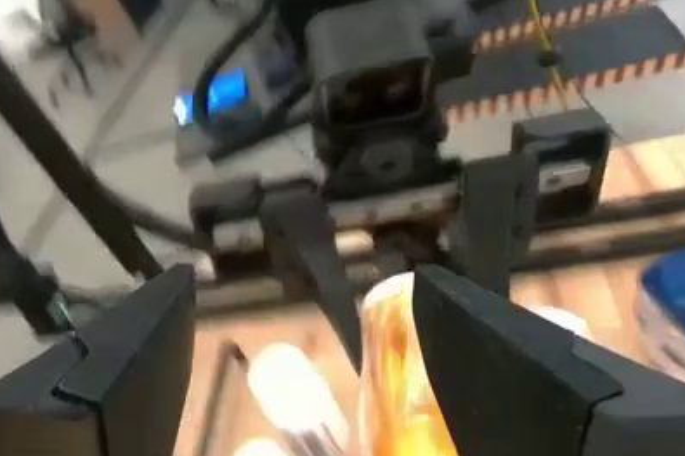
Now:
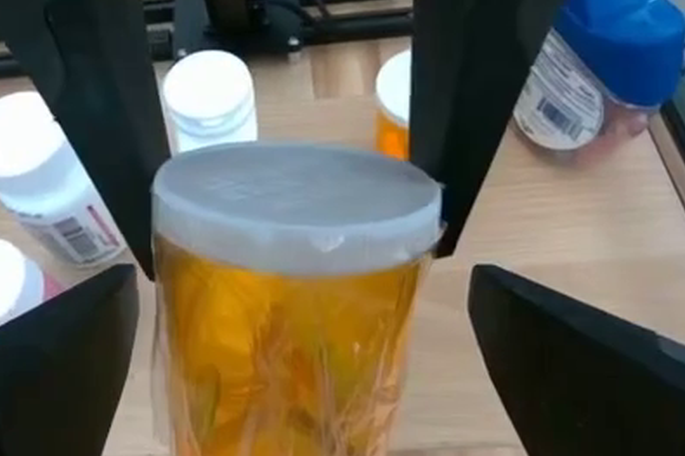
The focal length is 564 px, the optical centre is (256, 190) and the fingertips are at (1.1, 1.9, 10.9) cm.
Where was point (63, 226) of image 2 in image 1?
[309, 439]
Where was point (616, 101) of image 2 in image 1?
out of view
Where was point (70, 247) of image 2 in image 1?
[312, 454]
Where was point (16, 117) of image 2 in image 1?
[281, 365]
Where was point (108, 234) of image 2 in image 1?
[335, 446]
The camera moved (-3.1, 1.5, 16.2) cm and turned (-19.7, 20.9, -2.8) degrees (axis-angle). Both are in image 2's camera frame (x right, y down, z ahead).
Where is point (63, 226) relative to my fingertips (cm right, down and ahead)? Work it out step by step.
Match in image 1: (309, 439)
Lens distortion: small, but the shift is too small to rely on once the turn is undone
Estimated depth: about 26.8 cm
Right of the camera = (x - centre x) * depth / focal length = (63 - 256) * 26.8 / 564 = -9.2 cm
Down from the camera = (y - centre y) * depth / focal length = (226 - 190) * 26.8 / 564 = 1.7 cm
Offset = (right, down, depth) - fingertips = (-9.2, 1.7, 26.8) - (1.1, 1.9, 10.9) = (-10.3, -0.2, 15.9) cm
Between the fingers? no
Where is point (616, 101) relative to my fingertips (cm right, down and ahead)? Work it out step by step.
Match in image 1: out of view, so can't triangulate
Estimated depth: about 24.7 cm
Right of the camera: about 16.0 cm
Down from the camera: about -4.0 cm
Offset = (right, down, depth) - fingertips = (16.0, -4.0, 24.7) - (1.1, 1.9, 10.9) = (14.9, -5.9, 13.8) cm
Between the fingers? no
